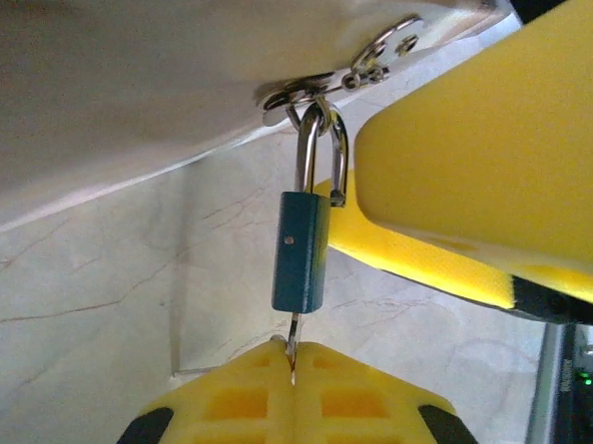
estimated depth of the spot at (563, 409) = 31.6cm
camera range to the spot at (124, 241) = 10.3cm
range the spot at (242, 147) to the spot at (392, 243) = 6.9cm
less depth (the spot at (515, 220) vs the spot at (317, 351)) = The spot at (515, 220)
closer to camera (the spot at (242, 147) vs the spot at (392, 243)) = The spot at (392, 243)
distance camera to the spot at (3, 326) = 8.0cm
